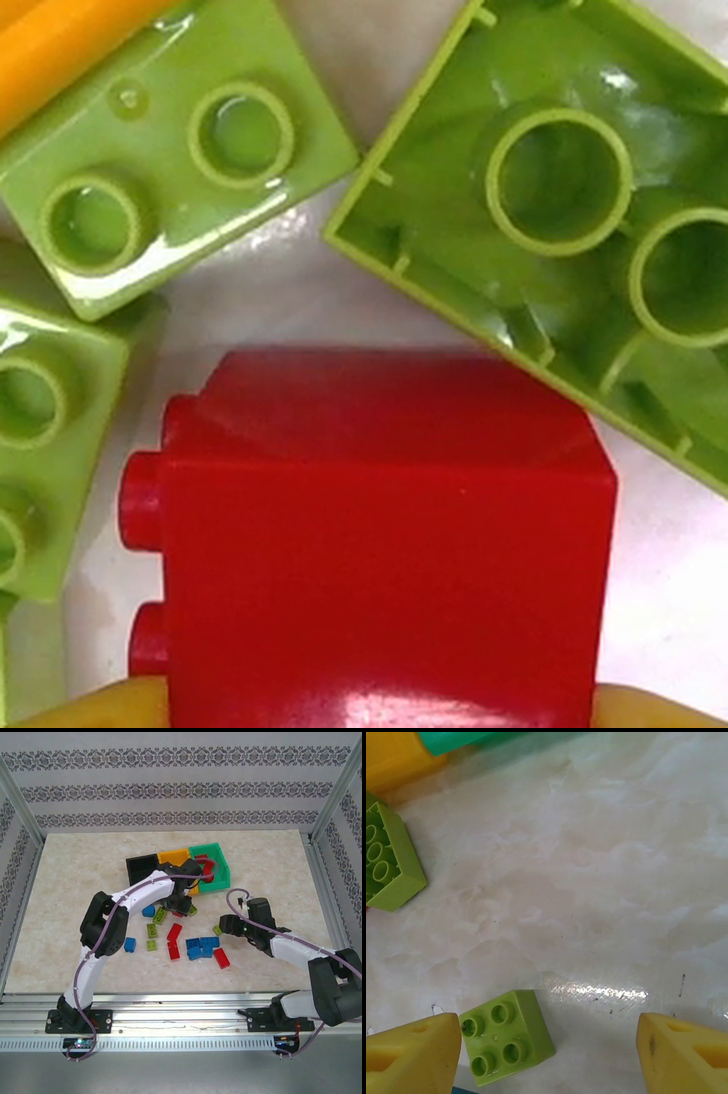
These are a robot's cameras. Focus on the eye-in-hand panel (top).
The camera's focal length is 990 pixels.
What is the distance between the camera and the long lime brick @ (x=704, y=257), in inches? approximately 3.9 inches
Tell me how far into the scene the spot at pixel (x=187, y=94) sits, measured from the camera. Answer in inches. approximately 3.5 inches
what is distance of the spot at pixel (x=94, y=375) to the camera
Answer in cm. approximately 9.8 centimetres
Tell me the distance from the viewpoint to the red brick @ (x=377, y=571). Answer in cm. approximately 8.3 centimetres
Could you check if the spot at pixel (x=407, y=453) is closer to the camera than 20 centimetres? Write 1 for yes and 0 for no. 1
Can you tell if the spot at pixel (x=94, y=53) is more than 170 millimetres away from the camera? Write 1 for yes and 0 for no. 0
